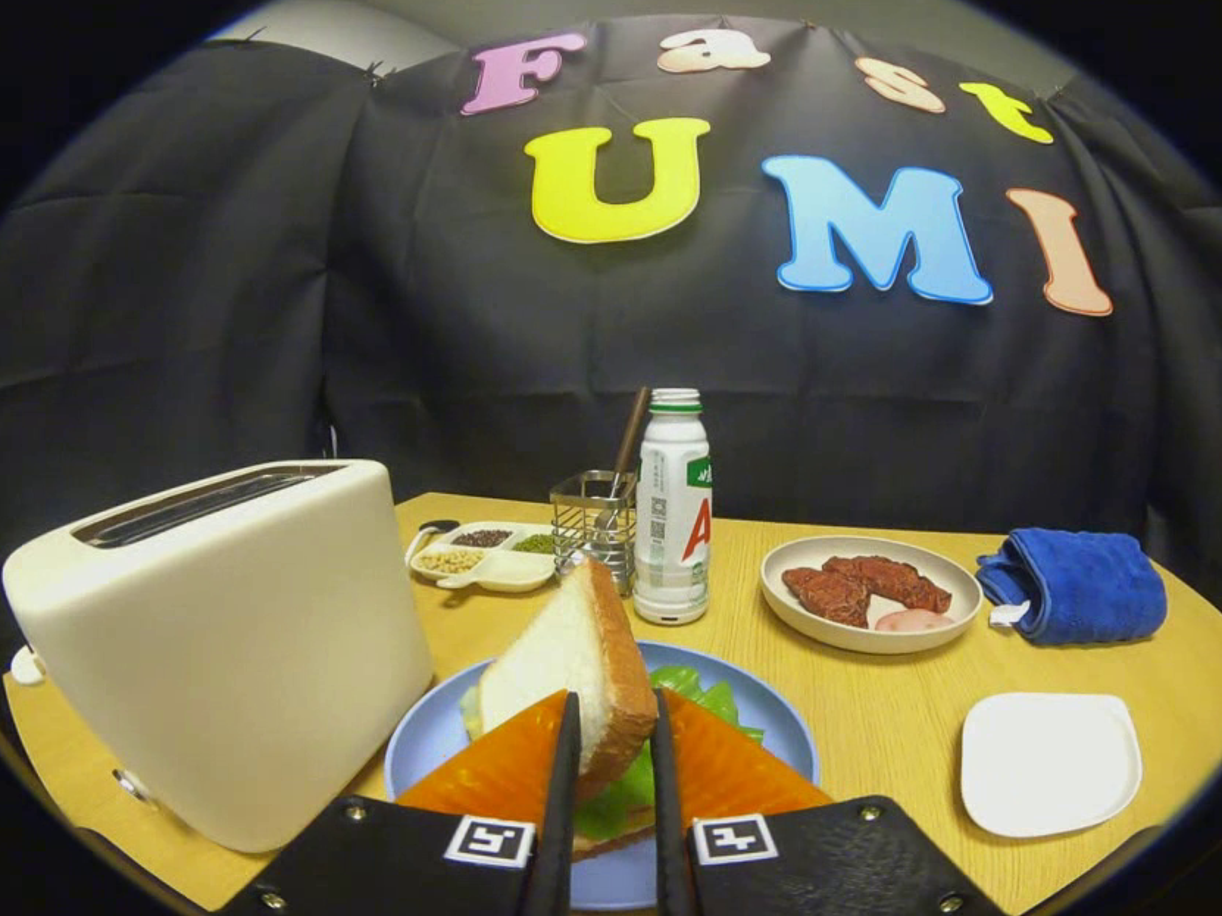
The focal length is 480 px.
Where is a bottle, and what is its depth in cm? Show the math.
Position in the image: (672, 505)
Endpoints: (637, 505), (710, 507)
Size in the image = √((710 − 637)² + (507 − 505)²) = 73 px
Physical size ≈ 5.5 cm
Depth = focal length × physical size / size in the image = 480 × 5.5 / 73 = 36.2 cm
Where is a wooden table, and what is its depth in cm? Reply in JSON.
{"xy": [905, 707], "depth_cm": 24.0}
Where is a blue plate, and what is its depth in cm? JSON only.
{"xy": [765, 722], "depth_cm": 22.1}
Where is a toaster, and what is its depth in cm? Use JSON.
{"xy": [236, 634], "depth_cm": 12.3}
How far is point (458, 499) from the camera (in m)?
0.74
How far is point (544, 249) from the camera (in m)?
0.64
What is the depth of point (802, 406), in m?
0.62
